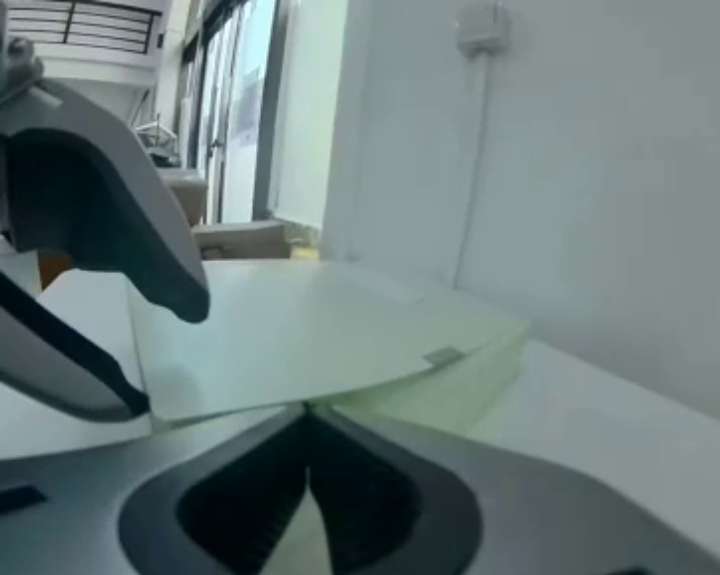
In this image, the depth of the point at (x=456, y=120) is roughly 0.499 metres.
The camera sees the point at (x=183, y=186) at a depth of 0.738 metres.
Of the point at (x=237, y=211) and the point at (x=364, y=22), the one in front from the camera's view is the point at (x=364, y=22).
